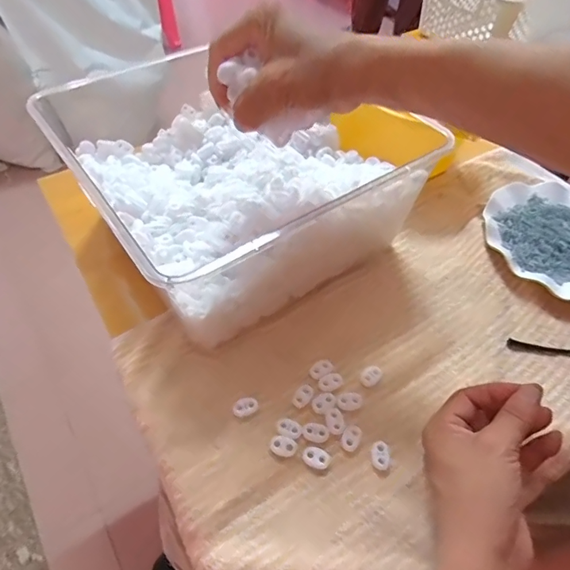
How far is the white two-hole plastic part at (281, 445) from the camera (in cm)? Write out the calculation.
Endpoints: (269, 446), (297, 446)
True span ~ 2.3 cm
Apparent span = 297 - 269 = 28 px
Focal length ~ 440 px
Distance from the camera = focal length * true span / apparent span = 440 * 2.3 / 28 = 36.1 cm
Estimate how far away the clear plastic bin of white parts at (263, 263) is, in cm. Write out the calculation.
Endpoints: (48, 140), (454, 140)
True span ~ 41.5 cm
Apparent span = 454 - 48 = 406 px
Distance from the camera = focal length * true span / apparent span = 440 * 41.5 / 406 = 45.0 cm
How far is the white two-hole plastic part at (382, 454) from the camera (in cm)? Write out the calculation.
Endpoints: (380, 440), (381, 471)
True span ~ 2.5 cm
Apparent span = sqrt((381 - 380)**2 + (471 - 440)**2) = 31 px
Distance from the camera = focal length * true span / apparent span = 440 * 2.5 / 31 = 35.5 cm
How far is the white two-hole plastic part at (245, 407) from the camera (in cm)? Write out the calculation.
Endpoints: (232, 408), (258, 407)
True span ~ 2.3 cm
Apparent span = sqrt((258 - 232)**2 + (408 - 407)**2) = 26 px
Distance from the camera = focal length * true span / apparent span = 440 * 2.3 / 26 = 38.9 cm
